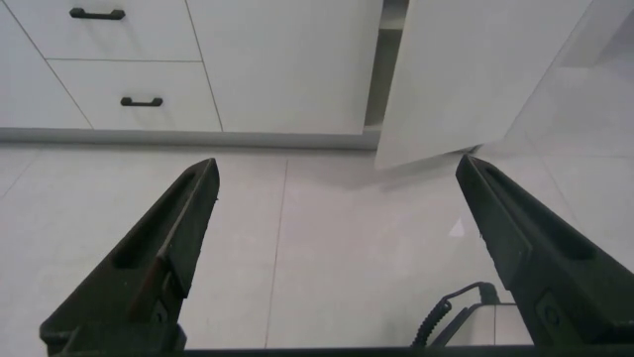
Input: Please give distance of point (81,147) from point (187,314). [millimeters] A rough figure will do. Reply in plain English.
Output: The distance of point (81,147) from point (187,314) is about 673mm.
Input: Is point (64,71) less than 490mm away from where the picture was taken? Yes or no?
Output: No.
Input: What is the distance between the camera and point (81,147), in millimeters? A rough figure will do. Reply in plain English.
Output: The camera sees point (81,147) at a depth of 993mm.
